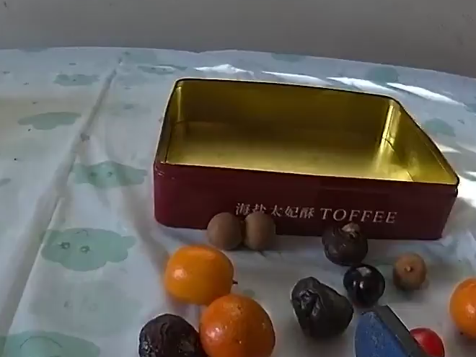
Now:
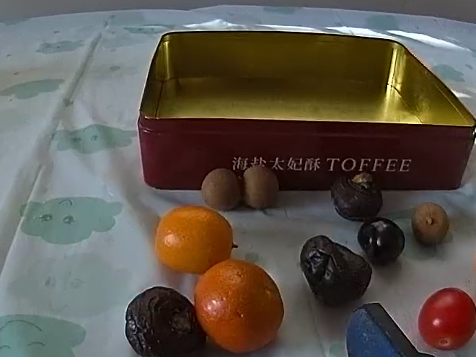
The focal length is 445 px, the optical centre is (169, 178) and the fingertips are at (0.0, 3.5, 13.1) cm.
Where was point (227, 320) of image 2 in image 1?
[227, 346]
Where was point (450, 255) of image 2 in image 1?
[425, 300]
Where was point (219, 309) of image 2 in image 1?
[221, 335]
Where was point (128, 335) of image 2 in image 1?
[142, 354]
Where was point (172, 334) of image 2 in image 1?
[179, 355]
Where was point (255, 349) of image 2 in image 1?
out of view
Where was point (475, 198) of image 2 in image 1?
[454, 249]
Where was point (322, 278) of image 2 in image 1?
[309, 315]
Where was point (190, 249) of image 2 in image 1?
[196, 282]
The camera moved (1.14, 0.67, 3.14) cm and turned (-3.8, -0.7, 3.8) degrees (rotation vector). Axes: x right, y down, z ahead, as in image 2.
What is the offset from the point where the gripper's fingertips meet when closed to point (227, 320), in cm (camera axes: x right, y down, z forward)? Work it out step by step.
Same point in image 1: (227, 346)
Lens distortion: too large to triangulate
Depth by eye ≈ 17.3 cm
Right of the camera ≈ 2.3 cm
Down from the camera ≈ 5.8 cm
From the fingertips = (right, down, depth) − fingertips = (2.3, 5.8, 17.3) − (0.0, 3.5, 13.1) = (2.3, 2.3, 4.2) cm
Would the fingertips close on that exact spot? no
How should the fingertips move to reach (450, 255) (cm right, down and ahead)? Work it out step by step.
Same point in image 1: (425, 300)
Lens distortion: large, but it has little effect on this depth
With the camera's turn undone = (425, 300) rotated by (3.8, 0.7, -3.8) degrees = (435, 252)
Parallax in x = 435 − 450 = -15 px
Pixels from centre = 435 − 169 = 266 px
Depth = (focal length × move right − pixels from centre × move ahead) / parallax = (445 × 1.14 − 266 × 3.14) / (-15) = (507.3 − 835.24) / (-15) = -327.94 / (-15) = 21.9 cm
Right of the camera ≈ 16.4 cm
Down from the camera ≈ 4.5 cm
From the fingertips = (right, down, depth) − fingertips = (16.4, 4.5, 21.9) − (0.0, 3.5, 13.1) = (16.4, 1.0, 8.8) cm
Would the fingertips close on that exact spot? no
